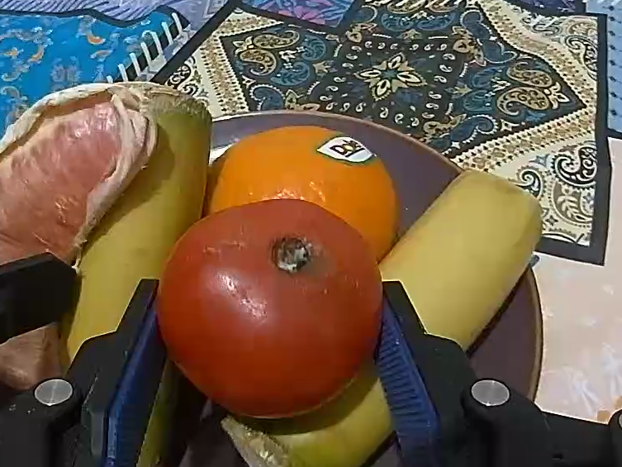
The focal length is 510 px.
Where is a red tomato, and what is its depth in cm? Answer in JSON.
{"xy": [268, 297], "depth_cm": 9.1}
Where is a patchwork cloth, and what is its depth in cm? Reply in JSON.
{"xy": [576, 35], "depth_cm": 25.0}
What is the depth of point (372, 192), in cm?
14.7
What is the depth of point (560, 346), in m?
0.144
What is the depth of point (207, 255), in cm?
9.9
